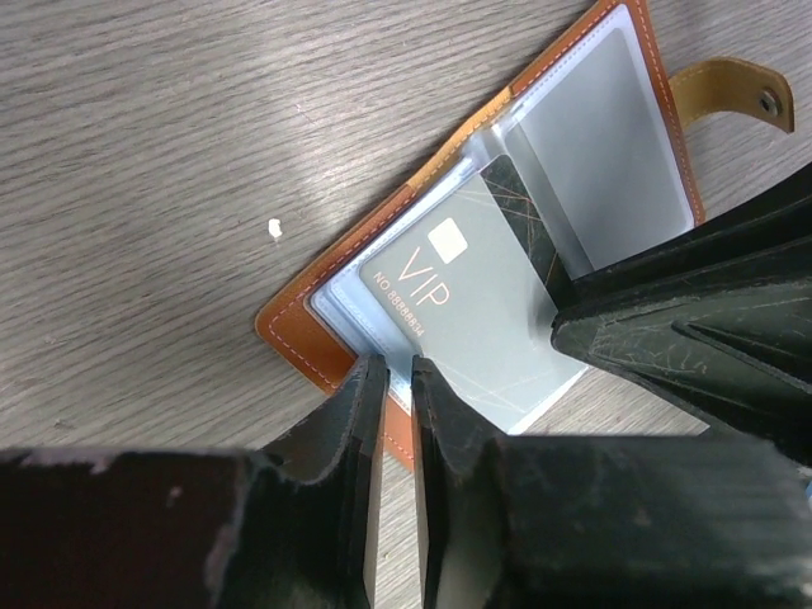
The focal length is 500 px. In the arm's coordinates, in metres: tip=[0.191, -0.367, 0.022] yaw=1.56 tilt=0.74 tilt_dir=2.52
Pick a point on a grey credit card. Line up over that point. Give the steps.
Grey credit card: at (466, 282)
Going straight down, the gripper lands at: (392, 365)
Error right in the picture ≈ 0.024 m
Error up in the picture ≈ 0.023 m
Picture right, in the arm's axes = (cos(yaw), sin(yaw)) = (cos(1.56), sin(1.56)) = (0.011, 1.000)
Picture up, in the arm's axes = (-sin(yaw), cos(yaw)) = (-1.000, 0.011)
Move = error right × picture right + error up × picture up = 0.024 × (0.011, 1.000) + 0.023 × (-1.000, 0.011) = (-0.023, 0.024) m
Target = tip + move = (0.191, -0.367) + (-0.023, 0.024) = (0.168, -0.343) m
Distance to move = √((-0.023)² + 0.024²) = 0.033 m
Already lined up (within 0.02 m)? 0.033 ≥ 0.02, so no
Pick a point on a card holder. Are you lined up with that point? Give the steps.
Card holder: at (317, 345)
Going straight down, the gripper lands at: (392, 365)
Error right in the picture ≈ -0.022 m
Error up in the picture ≈ 0.009 m
Picture right, in the arm's axes = (cos(yaw), sin(yaw)) = (cos(1.56), sin(1.56)) = (0.011, 1.000)
Picture up, in the arm's axes = (-sin(yaw), cos(yaw)) = (-1.000, 0.011)
Move = error right × picture right + error up × picture up = -0.022 × (0.011, 1.000) + 0.009 × (-1.000, 0.011) = (-0.009, -0.022) m
Target = tip + move = (0.191, -0.367) + (-0.009, -0.022) = (0.182, -0.389) m
Distance to move = √((-0.009)² + (-0.022)²) = 0.024 m
Lined up (within 0.02 m)? 0.024 ≥ 0.02, so no
